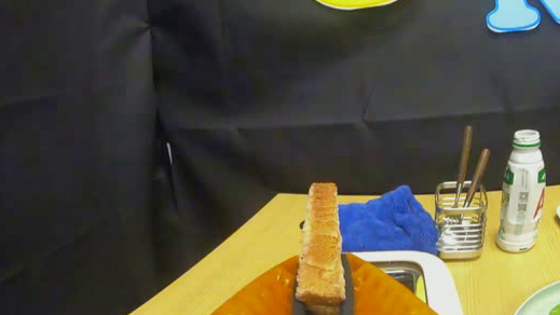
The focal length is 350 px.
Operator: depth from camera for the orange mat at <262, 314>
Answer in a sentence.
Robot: I'd estimate 10.2cm.
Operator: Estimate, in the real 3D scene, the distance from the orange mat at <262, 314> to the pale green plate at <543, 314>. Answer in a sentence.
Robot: I'd say 38.7cm.
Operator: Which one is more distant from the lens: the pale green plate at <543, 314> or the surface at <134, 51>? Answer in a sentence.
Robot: The surface at <134, 51> is more distant.
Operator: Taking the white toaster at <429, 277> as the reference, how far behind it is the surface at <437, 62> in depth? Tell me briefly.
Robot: Roughly 43.2cm farther from the camera.
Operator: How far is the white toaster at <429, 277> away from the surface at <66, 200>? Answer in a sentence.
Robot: I'd say 80.5cm.
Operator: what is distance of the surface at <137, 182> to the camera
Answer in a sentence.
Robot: It's 94.7cm away.
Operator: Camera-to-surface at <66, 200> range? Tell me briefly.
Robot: About 73.5cm from the camera.
